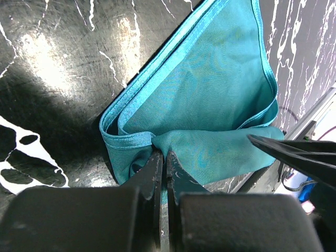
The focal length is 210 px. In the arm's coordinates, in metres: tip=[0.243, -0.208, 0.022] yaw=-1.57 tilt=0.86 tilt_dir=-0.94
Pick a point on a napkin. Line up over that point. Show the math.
Napkin: at (210, 89)
Spot straight below the gripper: (154, 147)
Gap right in the image ≈ 0.064 m
Gap up in the image ≈ 0.037 m
Image right, in the arm's axes = (cos(yaw), sin(yaw)) = (cos(-1.57), sin(-1.57)) = (0.001, -1.000)
Image up, in the arm's axes = (-sin(yaw), cos(yaw)) = (1.000, 0.001)
Move = gap right × image right + gap up × image up = 0.064 × (0.001, -1.000) + 0.037 × (1.000, 0.001) = (0.037, -0.064) m
Goal = tip + move = (0.243, -0.208) + (0.037, -0.064) = (0.280, -0.272) m
Length of the move = √(0.037² + (-0.064)²) = 0.074 m
Already lined up (within 0.02 m)? 0.074 ≥ 0.02, so no
